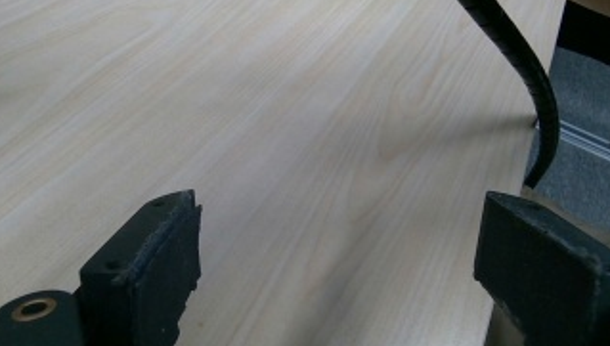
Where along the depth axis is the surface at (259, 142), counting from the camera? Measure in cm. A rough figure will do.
~21 cm
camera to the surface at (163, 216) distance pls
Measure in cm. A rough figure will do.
~8 cm
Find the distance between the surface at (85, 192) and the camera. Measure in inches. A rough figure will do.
~7 in
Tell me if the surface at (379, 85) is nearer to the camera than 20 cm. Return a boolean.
false
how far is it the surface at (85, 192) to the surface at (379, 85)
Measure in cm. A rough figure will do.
~17 cm
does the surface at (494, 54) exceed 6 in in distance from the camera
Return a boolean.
true
